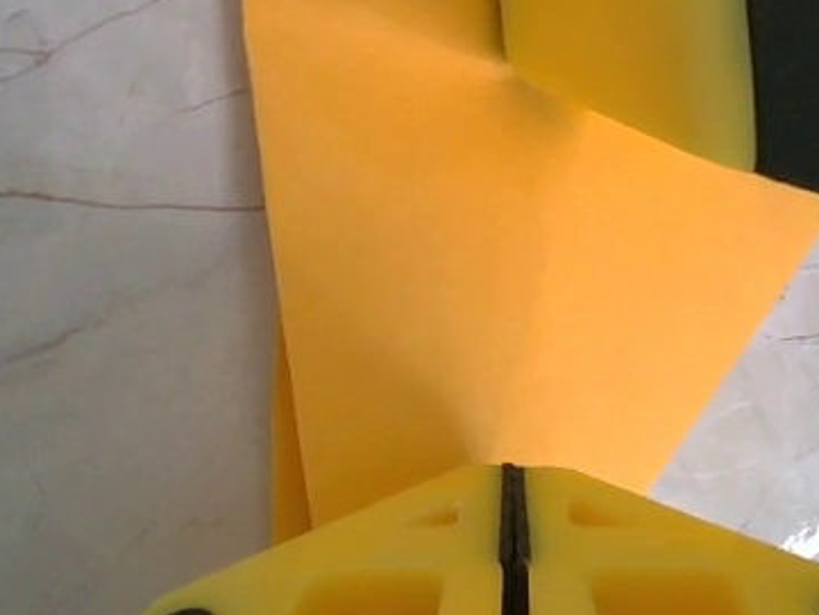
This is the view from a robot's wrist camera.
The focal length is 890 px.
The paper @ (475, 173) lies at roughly 103 mm from the camera.
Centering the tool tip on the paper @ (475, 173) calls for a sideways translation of 4 mm to the left.
